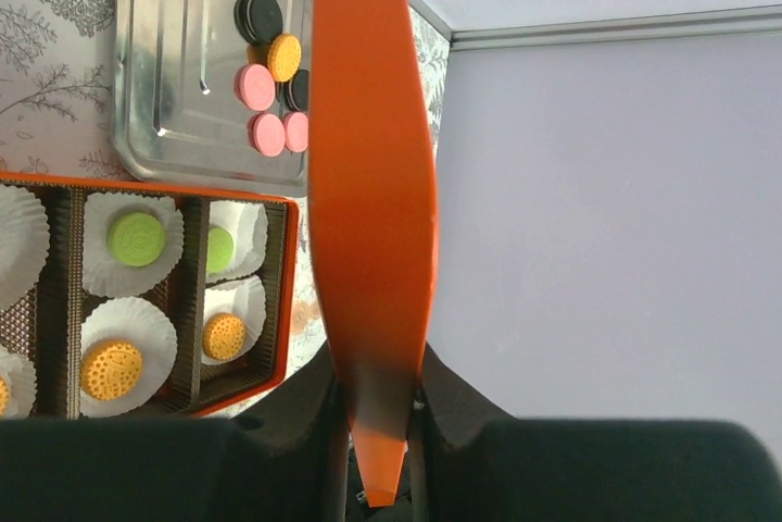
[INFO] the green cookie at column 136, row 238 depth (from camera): 37.8 centimetres
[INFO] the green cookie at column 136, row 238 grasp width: 4.4 centimetres
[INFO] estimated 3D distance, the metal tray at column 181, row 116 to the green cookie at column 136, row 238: 11.8 centimetres
